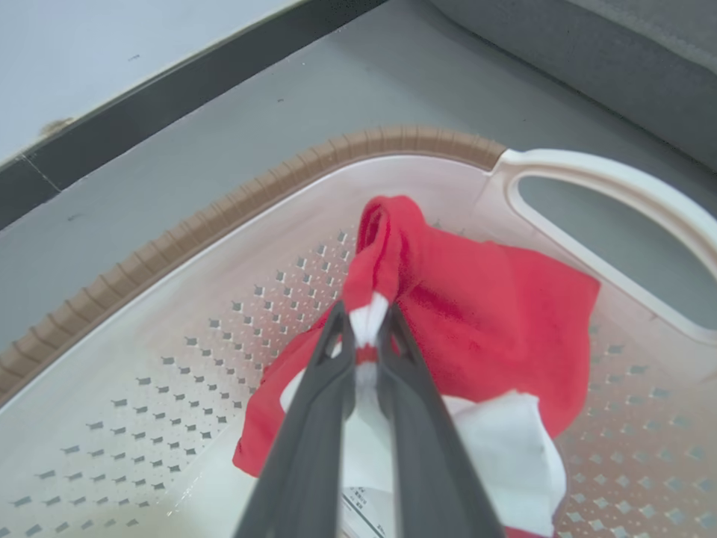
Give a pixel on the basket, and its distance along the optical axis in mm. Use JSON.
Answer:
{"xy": [193, 246], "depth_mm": 144}

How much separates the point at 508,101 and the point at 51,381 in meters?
0.459

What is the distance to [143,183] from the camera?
0.349 meters

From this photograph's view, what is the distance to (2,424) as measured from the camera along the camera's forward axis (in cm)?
12.6

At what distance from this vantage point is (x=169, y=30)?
320 mm

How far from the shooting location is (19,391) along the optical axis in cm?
12.5

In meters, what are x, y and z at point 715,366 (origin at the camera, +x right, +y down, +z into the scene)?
(0.121, 0.033, 0.115)

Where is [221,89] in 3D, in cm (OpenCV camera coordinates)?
(-15.1, -19.7, 39.7)

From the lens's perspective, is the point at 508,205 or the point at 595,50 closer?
the point at 508,205

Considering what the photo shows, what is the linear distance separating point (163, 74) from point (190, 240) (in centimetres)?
29.4

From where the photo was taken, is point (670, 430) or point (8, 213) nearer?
point (670, 430)

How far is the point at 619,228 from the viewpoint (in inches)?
13.11

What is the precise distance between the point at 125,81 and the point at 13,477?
31.9 centimetres

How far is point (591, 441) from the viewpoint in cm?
17.0

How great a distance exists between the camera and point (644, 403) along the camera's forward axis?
0.141m

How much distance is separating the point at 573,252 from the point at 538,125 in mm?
322

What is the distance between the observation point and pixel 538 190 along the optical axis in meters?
0.350

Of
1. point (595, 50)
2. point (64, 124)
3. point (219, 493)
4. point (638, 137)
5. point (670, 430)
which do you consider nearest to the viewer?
point (670, 430)
